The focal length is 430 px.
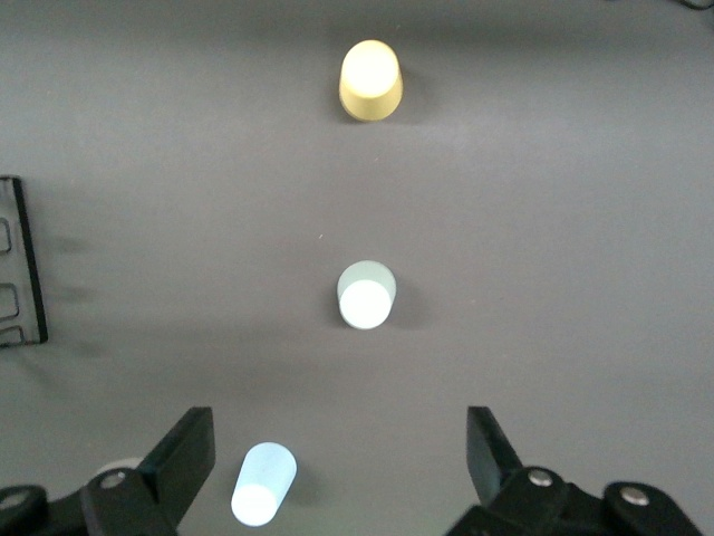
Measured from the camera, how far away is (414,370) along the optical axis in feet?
1.922

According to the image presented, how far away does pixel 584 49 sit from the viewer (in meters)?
0.513

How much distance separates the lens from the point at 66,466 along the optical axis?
62.7cm

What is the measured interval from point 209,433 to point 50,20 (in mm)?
618

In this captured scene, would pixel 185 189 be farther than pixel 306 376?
No

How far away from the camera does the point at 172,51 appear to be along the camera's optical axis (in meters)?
0.528

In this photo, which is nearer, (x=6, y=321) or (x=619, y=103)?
(x=619, y=103)

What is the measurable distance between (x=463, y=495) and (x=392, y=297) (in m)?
0.325

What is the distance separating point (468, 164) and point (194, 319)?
41.3cm

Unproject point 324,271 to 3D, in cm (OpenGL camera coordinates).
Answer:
(-4.7, -0.3, -56.7)

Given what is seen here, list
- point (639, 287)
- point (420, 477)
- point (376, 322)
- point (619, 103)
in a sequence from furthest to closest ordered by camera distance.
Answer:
point (420, 477) > point (639, 287) > point (619, 103) > point (376, 322)

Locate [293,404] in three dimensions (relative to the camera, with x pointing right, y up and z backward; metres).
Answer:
(-0.092, -0.188, -0.600)

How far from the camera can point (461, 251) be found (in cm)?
55.7

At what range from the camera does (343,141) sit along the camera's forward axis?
0.539m

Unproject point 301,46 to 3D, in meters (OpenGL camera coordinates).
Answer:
(-0.071, 0.272, -0.522)

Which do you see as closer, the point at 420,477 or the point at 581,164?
the point at 581,164

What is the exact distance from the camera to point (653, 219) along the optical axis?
542mm

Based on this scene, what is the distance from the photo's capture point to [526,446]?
1.964ft

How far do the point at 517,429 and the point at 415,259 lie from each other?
278mm

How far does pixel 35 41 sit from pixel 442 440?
738 mm

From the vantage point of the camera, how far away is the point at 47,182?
56.0 centimetres

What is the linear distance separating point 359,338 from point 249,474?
0.734ft

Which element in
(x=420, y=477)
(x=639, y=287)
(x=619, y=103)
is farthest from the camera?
(x=420, y=477)
